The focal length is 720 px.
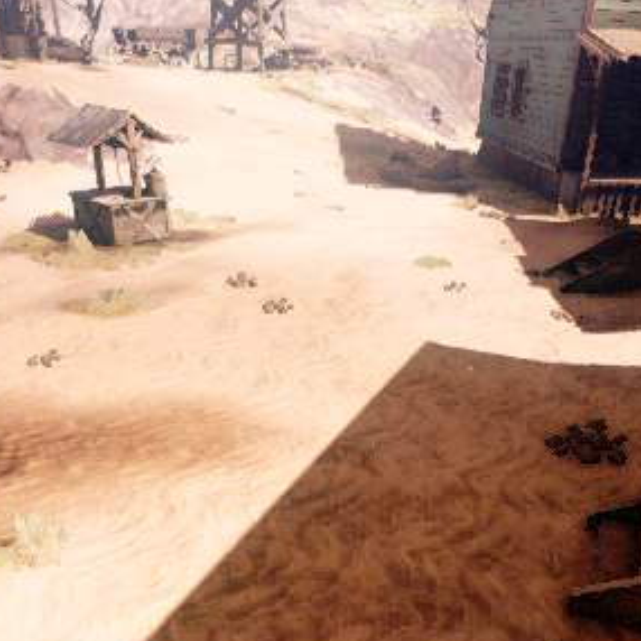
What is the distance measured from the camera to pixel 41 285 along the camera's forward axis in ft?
40.0

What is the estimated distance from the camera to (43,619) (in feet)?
15.7

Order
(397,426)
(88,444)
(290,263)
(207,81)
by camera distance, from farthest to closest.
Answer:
1. (207,81)
2. (290,263)
3. (397,426)
4. (88,444)

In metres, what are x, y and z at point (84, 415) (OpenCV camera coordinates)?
(-2.51, 1.07, 7.76)

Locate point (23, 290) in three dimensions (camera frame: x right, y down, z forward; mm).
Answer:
(-4655, -351, 11960)

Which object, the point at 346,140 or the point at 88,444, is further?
the point at 346,140

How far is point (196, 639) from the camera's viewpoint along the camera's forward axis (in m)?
4.58

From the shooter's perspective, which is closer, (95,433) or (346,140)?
(95,433)

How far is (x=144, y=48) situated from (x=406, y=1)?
23079 mm

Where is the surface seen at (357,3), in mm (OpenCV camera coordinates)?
(2502, -18839, 48838)

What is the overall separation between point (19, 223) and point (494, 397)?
39.0ft

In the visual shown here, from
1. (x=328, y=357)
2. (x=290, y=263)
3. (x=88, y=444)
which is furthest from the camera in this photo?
(x=290, y=263)

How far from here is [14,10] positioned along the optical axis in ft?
113

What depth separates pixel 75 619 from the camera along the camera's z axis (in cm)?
478

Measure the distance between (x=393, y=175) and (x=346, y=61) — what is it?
21.1 m

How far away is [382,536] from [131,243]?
1054 centimetres

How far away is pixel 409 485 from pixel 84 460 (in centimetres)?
311

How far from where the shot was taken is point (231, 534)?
5.76 meters

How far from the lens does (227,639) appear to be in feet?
15.1

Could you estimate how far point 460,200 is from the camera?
21000 millimetres

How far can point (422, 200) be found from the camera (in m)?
20.7

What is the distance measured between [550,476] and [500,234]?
10.7 meters

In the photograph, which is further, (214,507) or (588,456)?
(588,456)
